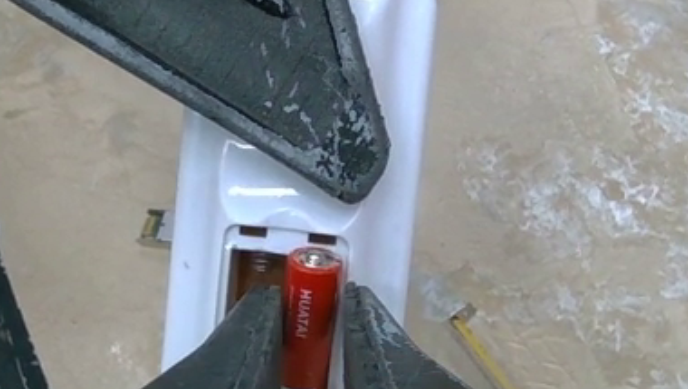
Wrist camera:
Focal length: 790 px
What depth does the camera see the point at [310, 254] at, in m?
0.148 m.
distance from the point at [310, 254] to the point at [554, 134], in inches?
6.8 in.
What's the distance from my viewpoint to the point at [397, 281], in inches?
6.1 in.
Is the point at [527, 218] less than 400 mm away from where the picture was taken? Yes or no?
Yes.
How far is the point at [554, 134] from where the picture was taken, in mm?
296 mm.
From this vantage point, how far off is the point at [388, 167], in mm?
150 mm.
